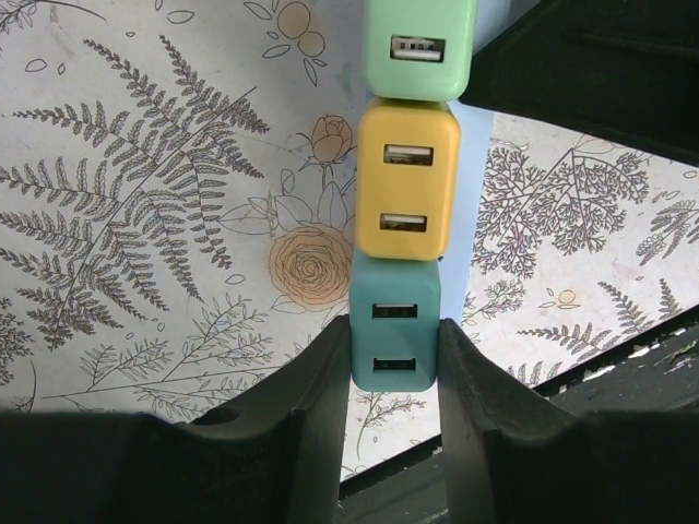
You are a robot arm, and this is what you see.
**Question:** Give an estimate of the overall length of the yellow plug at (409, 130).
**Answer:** 41 millimeters

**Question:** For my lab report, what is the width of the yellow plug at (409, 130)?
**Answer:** 25 millimeters

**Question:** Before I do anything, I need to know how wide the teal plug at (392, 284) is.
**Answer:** 25 millimeters

